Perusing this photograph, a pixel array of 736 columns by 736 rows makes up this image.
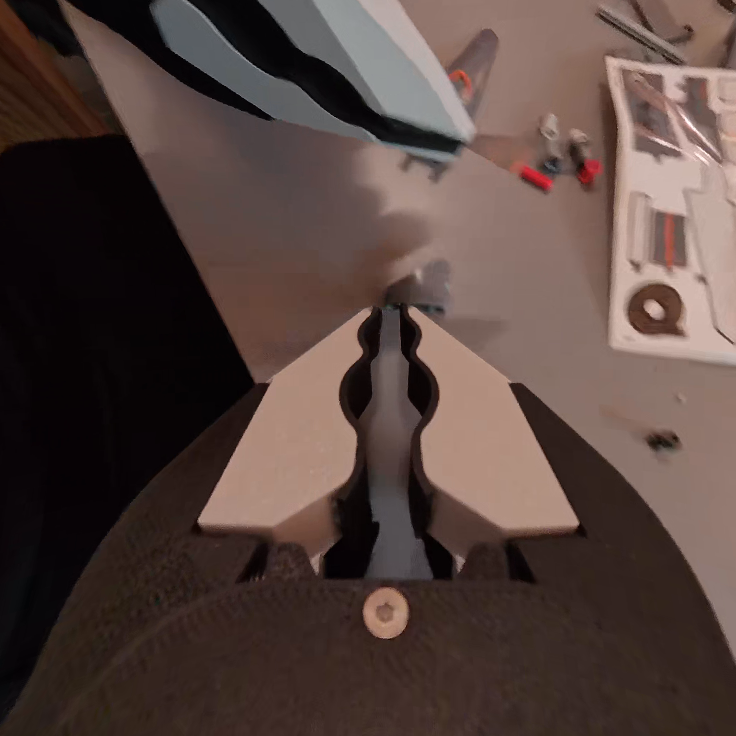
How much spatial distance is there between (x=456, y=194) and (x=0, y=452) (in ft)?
0.825

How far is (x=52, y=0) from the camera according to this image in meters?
0.965

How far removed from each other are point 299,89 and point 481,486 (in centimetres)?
11.7

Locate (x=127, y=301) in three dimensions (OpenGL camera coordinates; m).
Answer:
(-0.171, 0.049, -0.286)

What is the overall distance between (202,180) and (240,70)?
69 mm

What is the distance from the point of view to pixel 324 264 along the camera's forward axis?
16.6cm

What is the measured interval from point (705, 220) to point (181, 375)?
0.322 metres

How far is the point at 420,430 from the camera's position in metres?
0.082

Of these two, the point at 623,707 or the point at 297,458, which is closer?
the point at 623,707

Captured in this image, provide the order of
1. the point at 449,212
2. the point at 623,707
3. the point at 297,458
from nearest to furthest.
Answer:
1. the point at 623,707
2. the point at 297,458
3. the point at 449,212

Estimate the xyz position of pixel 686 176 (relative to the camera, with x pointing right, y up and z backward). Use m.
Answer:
(0.146, 0.088, -0.162)

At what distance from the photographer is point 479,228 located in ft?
0.554

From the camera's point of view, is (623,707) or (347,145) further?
(347,145)

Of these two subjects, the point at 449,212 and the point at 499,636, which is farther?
the point at 449,212

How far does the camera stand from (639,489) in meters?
0.144

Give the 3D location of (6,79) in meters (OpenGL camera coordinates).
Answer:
(-0.517, 0.419, -0.565)

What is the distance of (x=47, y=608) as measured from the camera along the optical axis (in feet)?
0.771

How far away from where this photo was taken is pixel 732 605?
0.443 ft

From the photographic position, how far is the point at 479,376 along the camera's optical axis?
0.313 feet

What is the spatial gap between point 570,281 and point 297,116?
12.7 centimetres

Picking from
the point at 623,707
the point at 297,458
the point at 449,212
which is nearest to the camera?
the point at 623,707

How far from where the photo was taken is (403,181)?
0.174 m

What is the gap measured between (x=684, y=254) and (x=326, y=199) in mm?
159
